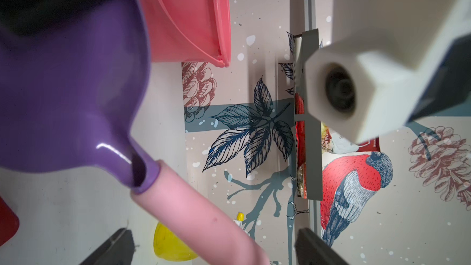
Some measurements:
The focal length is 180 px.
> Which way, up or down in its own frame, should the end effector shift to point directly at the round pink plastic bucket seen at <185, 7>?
In the gripper frame, the vertical direction toward the round pink plastic bucket seen at <185, 7> is up.
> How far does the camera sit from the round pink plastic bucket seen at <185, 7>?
Along the camera's viewing axis, the round pink plastic bucket seen at <185, 7> is 26.9 centimeters out.
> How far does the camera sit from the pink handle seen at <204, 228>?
Along the camera's viewing axis, the pink handle seen at <204, 228> is 7.5 centimeters out.
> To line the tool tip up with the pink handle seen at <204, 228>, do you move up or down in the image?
In the wrist camera frame, the gripper points at the pink handle seen at <204, 228> by going up.
